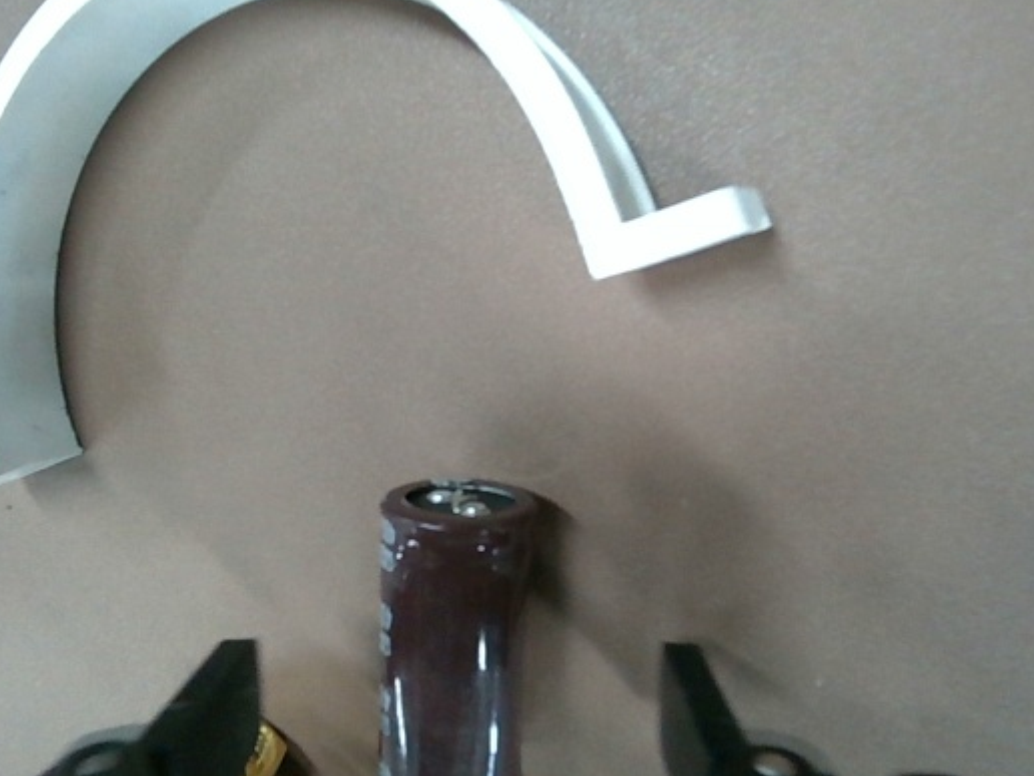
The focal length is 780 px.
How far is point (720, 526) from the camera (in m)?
0.15
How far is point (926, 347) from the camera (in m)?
0.13
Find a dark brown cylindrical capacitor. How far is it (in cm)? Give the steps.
Pixel: (453, 536)
Edge pixels: (382, 653), (520, 654)
Apparent size = sqrt((520 - 382)^2 + (654 - 653)^2) = 138 px
Real size: about 2.6 cm
Depth = focal length * real size / apparent size = 780 * 2.6 / 138 = 14.7 cm
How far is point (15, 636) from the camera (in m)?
0.22
